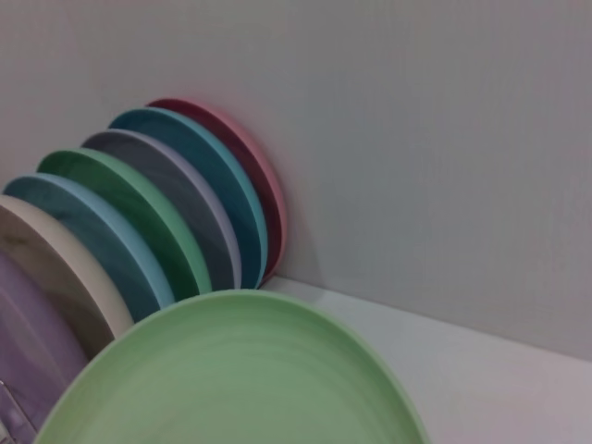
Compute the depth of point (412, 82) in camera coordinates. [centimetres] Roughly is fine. The depth of point (412, 82) is 37 centimetres.
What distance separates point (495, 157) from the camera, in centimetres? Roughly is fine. Looking through the camera, point (495, 157) is about 36 centimetres away.
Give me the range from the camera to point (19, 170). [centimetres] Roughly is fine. Point (19, 170) has a depth from the camera of 74 centimetres.
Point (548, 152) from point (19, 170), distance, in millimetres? Taking depth into account, point (548, 152) and point (19, 170) are 651 millimetres apart.
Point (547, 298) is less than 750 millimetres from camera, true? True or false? true
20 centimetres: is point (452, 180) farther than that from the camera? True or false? true
